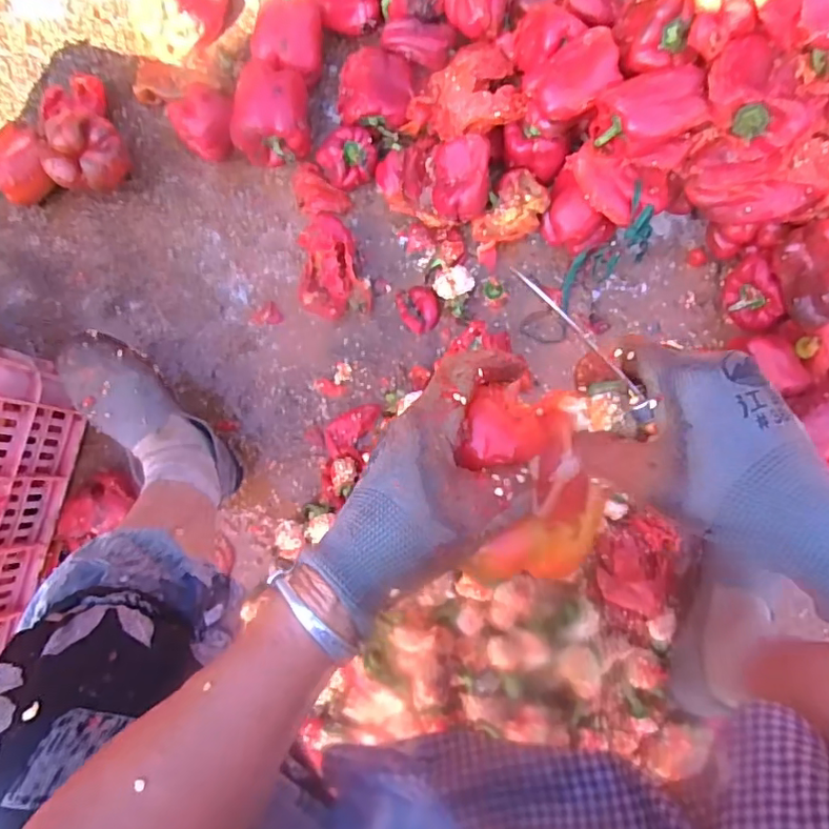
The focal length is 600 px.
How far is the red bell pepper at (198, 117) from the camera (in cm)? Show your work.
Edge pixels: (202, 84), (202, 159)
Actual span ≈ 9.4 cm
Span in pixels = 159 − 84 = 75 px
Distance = focal length × actual span / span in pixels = 600 × 9.4 / 75 = 75.2 cm
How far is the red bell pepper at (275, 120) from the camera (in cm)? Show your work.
Edge pixels: (267, 62), (267, 167)
Actual span ≈ 12.8 cm
Span in pixels = 167 − 62 = 105 px
Distance = focal length × actual span / span in pixels = 600 × 12.8 / 105 = 73.1 cm
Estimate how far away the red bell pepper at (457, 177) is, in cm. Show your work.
Edge pixels: (468, 133), (464, 223)
Actual span ≈ 10.5 cm
Span in pixels = √((468 − 464)² + (223 − 133)²) = 90 px
Distance = focal length × actual span / span in pixels = 600 × 10.5 / 90 = 70.0 cm
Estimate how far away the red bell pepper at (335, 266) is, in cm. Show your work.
Edge pixels: (332, 214), (332, 319)
Actual span ≈ 12.9 cm
Span in pixels = 319 − 214 = 105 px
Distance = focal length × actual span / span in pixels = 600 × 12.9 / 105 = 73.7 cm
